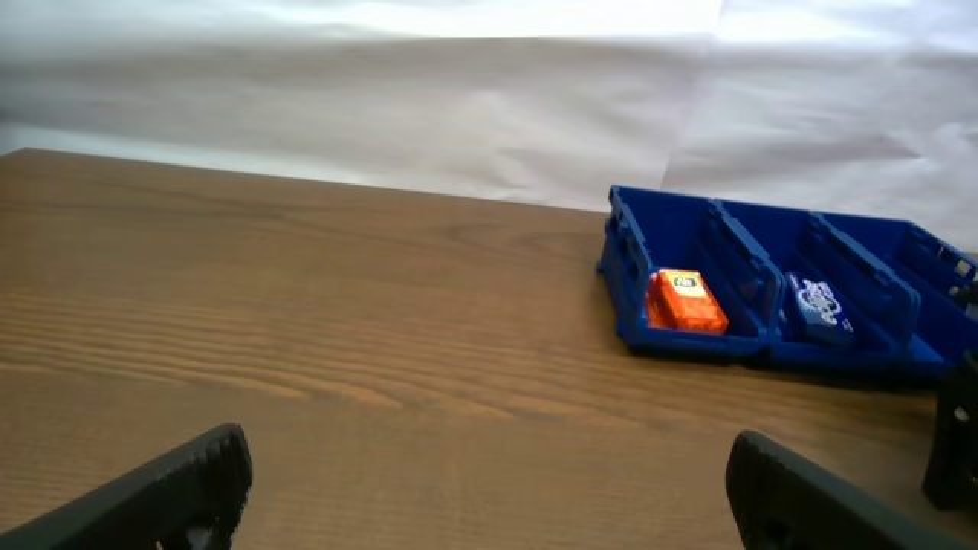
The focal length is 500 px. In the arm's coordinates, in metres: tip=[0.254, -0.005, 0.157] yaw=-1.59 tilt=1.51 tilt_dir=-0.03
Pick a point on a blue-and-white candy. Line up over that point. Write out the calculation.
Blue-and-white candy: pixel (821, 303)
Going straight down, the gripper lands: below the image
Gap right in the image ≈ 0.266 m
Gap up in the image ≈ 0.272 m
Image right, in the arm's axes = (cos(yaw), sin(yaw)) = (cos(-1.59), sin(-1.59)) = (-0.019, -1.000)
Image up, in the arm's axes = (-sin(yaw), cos(yaw)) = (1.000, -0.019)
Move = gap right * image right + gap up * image up = 0.266 * (-0.019, -1.000) + 0.272 * (1.000, -0.019) = (0.267, -0.271) m
New position = tip + move = (0.254, -0.005) + (0.267, -0.271) = (0.521, -0.276) m
Length of the move = sqrt(0.267^2 + (-0.271)^2) = 0.380 m
Lined up before the move (within 0.02 m)? 0.380 >= 0.02, so no
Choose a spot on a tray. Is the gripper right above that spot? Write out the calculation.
Tray: pixel (621, 275)
Going straight down, the gripper lands: below the image
Gap right in the image ≈ 0.116 m
Gap up in the image ≈ 0.300 m
Image right, in the arm's axes = (cos(yaw), sin(yaw)) = (cos(-1.59), sin(-1.59)) = (-0.019, -1.000)
Image up, in the arm's axes = (-sin(yaw), cos(yaw)) = (1.000, -0.019)
Move = gap right * image right + gap up * image up = 0.116 * (-0.019, -1.000) + 0.300 * (1.000, -0.019) = (0.298, -0.122) m
New position = tip + move = (0.254, -0.005) + (0.298, -0.122) = (0.552, -0.127) m
Length of the move = sqrt(0.298^2 + (-0.122)^2) = 0.322 m
Lined up (within 0.02 m)? 0.322 >= 0.02, so no
